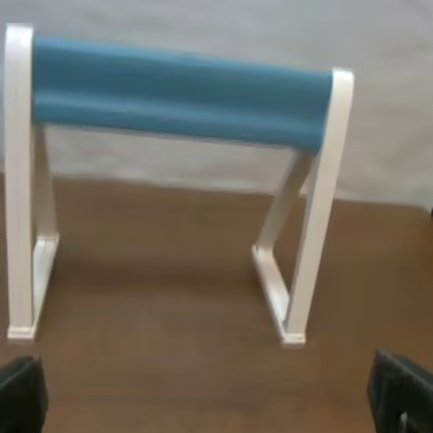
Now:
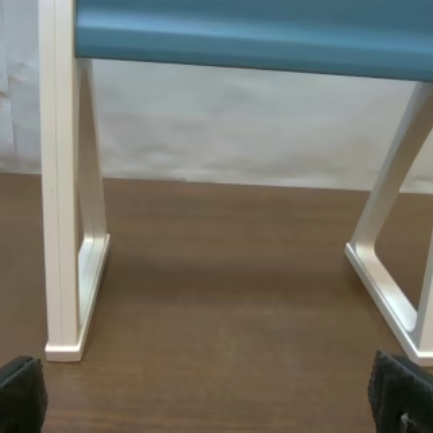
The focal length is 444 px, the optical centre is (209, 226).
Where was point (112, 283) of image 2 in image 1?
[60, 278]
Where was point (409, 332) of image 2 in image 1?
[282, 321]
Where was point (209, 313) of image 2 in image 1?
[136, 303]
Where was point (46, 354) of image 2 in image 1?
[8, 337]
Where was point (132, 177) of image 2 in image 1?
[81, 176]
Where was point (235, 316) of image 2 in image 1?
[156, 306]
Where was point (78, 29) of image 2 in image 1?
[35, 105]
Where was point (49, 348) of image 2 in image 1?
[10, 333]
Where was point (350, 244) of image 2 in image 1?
[254, 246]
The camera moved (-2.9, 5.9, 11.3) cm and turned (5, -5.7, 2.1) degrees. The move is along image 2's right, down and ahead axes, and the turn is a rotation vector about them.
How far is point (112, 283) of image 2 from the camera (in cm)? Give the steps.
Match in image 1: (60, 278)
Lens distortion: small
Corrected for the turn = (60, 278) rotated by (-5, 5.7, -2.1) degrees = (109, 320)
Disparity in y = 320 - 283 = 37 px
Pixels from centre = 320 - 226 = 94 px
Depth = (focal length * move down - pixels from centre * move ahead) / disparity = (444 * 5.9 - 94 * 11.3) / 37 = (2619.6 - 1062.2) / 37 = 1557.4 / 37 = 42.1 cm
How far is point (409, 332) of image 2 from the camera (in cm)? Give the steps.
Match in image 1: (282, 321)
Lens distortion: small
Corrected for the turn = (282, 321) rotated by (-5, 5.7, -2.1) degrees = (335, 361)
Disparity in x = 335 - 409 = -74 px
Pixels from centre = 335 - 209 = 126 px
Depth = (focal length * move right - pixels from centre * move ahead) / disparity = (444 * (-2.9) - 126 * 11.3) / (-74) = (-1287.6 - 1423.8) / (-74) = -2711.4 / (-74) = 36.6 cm
